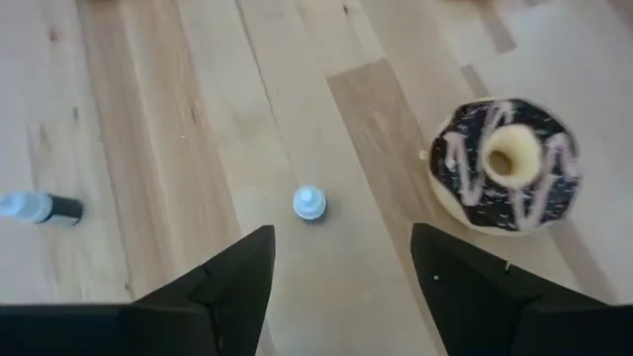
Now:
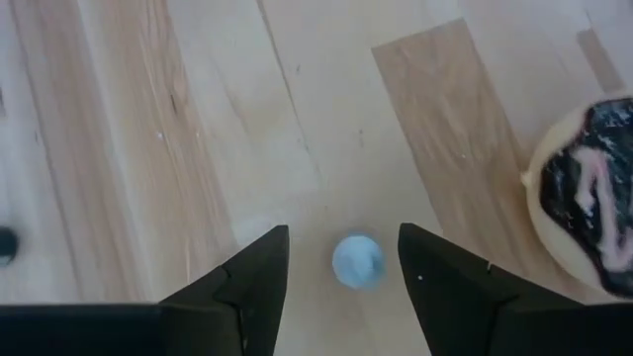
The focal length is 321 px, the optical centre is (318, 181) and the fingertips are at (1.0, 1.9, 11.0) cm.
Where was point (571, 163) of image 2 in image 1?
[442, 142]
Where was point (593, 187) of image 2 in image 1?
[455, 155]
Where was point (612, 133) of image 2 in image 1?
[465, 122]
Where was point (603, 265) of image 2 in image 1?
[462, 202]
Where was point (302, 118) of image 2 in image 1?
[279, 123]
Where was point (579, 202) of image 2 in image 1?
[446, 164]
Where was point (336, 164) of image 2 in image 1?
[301, 152]
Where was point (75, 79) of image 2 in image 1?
[127, 100]
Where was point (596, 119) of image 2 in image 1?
[459, 114]
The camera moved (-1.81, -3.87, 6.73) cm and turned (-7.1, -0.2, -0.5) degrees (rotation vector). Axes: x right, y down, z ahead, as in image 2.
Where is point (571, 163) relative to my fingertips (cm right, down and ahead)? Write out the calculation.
Same point in image 1: (442, 142)
Lens distortion: small
Without the rotation = (442, 142) rotated by (7.1, 0.2, 0.5) degrees = (447, 102)
Parallax in x = 447 - 571 = -124 px
Pixels from centre = 447 - 318 = 129 px
Depth = (focal length * move right - pixels from centre * move ahead) / parallax = (321 * (-1.81) - 129 * 6.73) / (-124) = (-581.01 - 868.17) / (-124) = -1449.18 / (-124) = 11.7 cm
Right of the camera = (x - centre x) * depth / focal length = (571 - 318) * 11.7 / 321 = 9.2 cm
Down from the camera = (y - centre y) * depth / focal length = (163 - 181) * 11.7 / 321 = -0.7 cm
From the fingertips = (right, down, depth) - fingertips = (9.2, -0.7, 11.7) - (1.0, 1.9, 11.0) = (8.2, -2.6, 0.7) cm
Is that point where the fingertips would close? no
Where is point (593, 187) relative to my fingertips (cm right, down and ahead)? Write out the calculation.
Same point in image 1: (455, 155)
Lens distortion: small
Without the rotation = (455, 155) rotated by (7.1, 0.2, 0.5) degrees = (459, 116)
Parallax in x = 459 - 593 = -134 px
Pixels from centre = 459 - 318 = 141 px
Depth = (focal length * move right - pixels from centre * move ahead) / parallax = (321 * (-1.81) - 141 * 6.73) / (-134) = (-581.01 - 948.93) / (-134) = -1529.94 / (-134) = 11.4 cm
Right of the camera = (x - centre x) * depth / focal length = (593 - 318) * 11.4 / 321 = 9.8 cm
Down from the camera = (y - centre y) * depth / focal length = (187 - 181) * 11.4 / 321 = 0.2 cm
From the fingertips = (right, down, depth) - fingertips = (9.8, 0.2, 11.4) - (1.0, 1.9, 11.0) = (8.8, -1.7, 0.4) cm
Is that point where the fingertips would close? no
